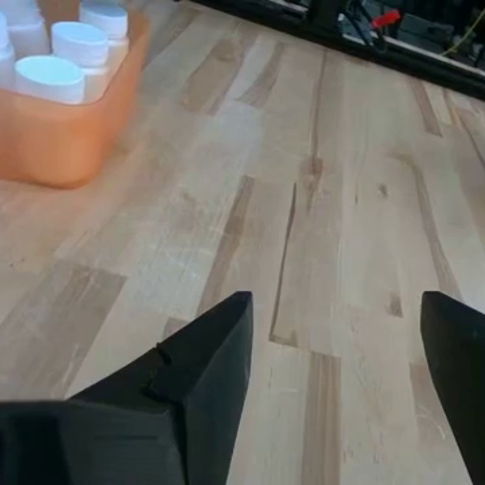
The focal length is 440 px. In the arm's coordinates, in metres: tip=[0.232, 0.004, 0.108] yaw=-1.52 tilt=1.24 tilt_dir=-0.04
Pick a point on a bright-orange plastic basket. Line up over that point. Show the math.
Bright-orange plastic basket: at (12, 135)
Where the gripper would land: below the picture
Offset right in the picture ≈ -0.173 m
Offset up in the picture ≈ 0.171 m
Picture right, in the arm's axes = (cos(yaw), sin(yaw)) = (cos(-1.52), sin(-1.52)) = (0.051, -0.999)
Picture up, in the arm's axes = (-sin(yaw), cos(yaw)) = (0.999, 0.051)
Move = offset right · picture right + offset up · picture up = -0.173 · (0.051, -0.999) + 0.171 · (0.999, 0.051) = (0.162, 0.182) m
Goal = tip + move = (0.232, 0.004) + (0.162, 0.182) = (0.394, 0.186) m
Distance to move = √(0.162² + 0.182²) = 0.244 m
Lined up already (within 0.02 m)? 0.244 ≥ 0.02, so no
